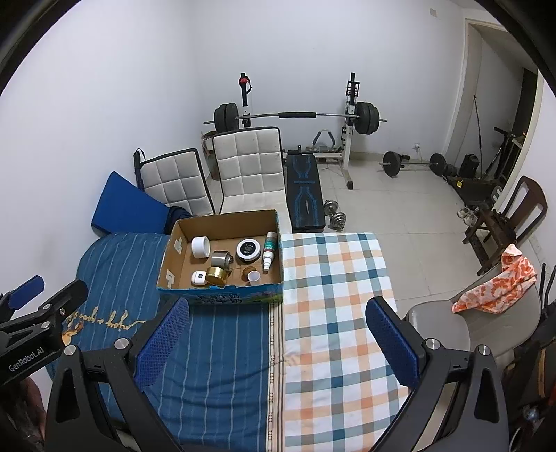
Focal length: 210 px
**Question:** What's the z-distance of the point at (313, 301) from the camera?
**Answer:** 556 millimetres

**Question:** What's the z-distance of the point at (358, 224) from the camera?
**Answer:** 1667 millimetres

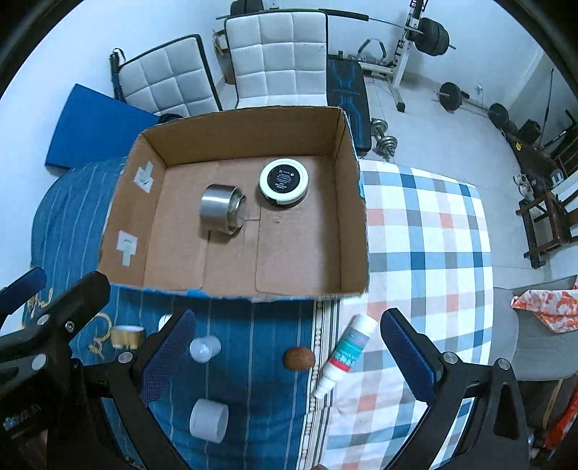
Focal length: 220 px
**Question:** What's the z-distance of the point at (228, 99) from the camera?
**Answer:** 1414 millimetres

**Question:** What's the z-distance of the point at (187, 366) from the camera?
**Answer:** 281 millimetres

